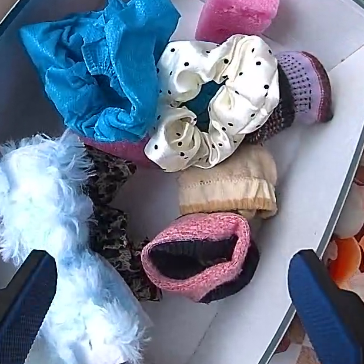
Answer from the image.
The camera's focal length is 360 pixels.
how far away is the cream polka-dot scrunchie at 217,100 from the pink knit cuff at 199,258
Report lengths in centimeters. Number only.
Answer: 9.1
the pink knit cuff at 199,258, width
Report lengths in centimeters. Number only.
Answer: 6.3
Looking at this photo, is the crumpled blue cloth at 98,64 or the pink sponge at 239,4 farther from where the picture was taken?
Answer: pink sponge
